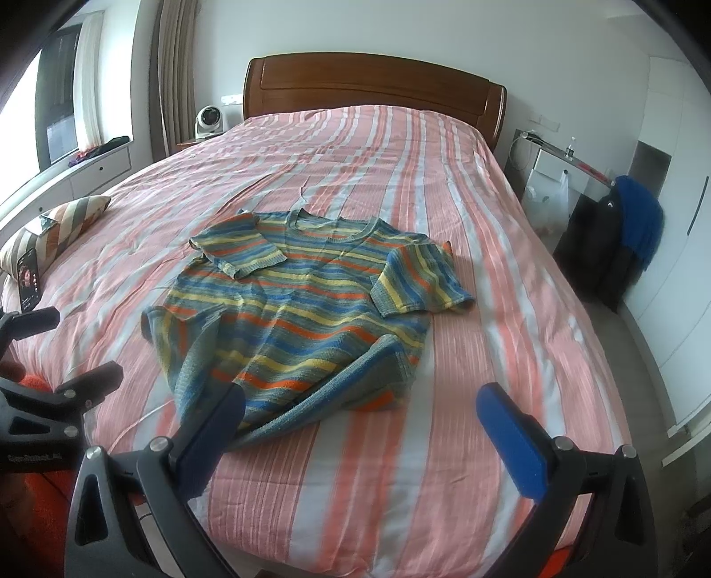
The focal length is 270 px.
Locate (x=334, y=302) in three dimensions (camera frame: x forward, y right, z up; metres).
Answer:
(0.351, -0.031, 0.004)

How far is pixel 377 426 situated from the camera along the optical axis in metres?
0.241

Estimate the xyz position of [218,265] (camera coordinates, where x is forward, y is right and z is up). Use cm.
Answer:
(37.6, -21.3, 6.1)

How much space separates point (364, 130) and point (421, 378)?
140.3 cm

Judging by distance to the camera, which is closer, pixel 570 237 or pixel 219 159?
pixel 219 159

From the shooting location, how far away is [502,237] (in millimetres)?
540

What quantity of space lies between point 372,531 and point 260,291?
31.0cm

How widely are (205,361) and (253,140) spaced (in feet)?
3.977

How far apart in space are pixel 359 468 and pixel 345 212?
0.488m

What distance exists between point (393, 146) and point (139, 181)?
112.8 cm

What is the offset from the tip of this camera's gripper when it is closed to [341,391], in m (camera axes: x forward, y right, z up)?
(0.123, -0.017, -0.046)

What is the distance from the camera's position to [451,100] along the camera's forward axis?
1317mm

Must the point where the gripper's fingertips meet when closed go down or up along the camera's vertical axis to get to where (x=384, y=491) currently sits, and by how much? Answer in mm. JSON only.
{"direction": "down", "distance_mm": 126}

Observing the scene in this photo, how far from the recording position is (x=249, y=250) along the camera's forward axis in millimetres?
412

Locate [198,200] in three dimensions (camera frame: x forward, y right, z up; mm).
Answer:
(555, -395, 258)

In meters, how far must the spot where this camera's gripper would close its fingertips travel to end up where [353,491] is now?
0.141

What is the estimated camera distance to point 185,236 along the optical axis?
439 mm

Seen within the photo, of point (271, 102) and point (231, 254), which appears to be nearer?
point (231, 254)

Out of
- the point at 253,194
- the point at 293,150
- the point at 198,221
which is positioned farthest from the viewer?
the point at 293,150

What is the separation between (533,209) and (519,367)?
4.892 feet

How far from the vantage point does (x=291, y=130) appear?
4.190ft

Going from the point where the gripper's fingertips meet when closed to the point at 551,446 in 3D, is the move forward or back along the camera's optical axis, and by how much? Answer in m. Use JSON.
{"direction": "back", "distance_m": 0.068}

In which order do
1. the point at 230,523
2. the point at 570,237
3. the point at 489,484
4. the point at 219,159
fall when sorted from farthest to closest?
the point at 570,237 → the point at 219,159 → the point at 489,484 → the point at 230,523

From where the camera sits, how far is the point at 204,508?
170 millimetres

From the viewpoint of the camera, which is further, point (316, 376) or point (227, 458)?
point (316, 376)

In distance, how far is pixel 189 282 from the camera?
0.345 metres

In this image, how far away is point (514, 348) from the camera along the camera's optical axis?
33.4 centimetres
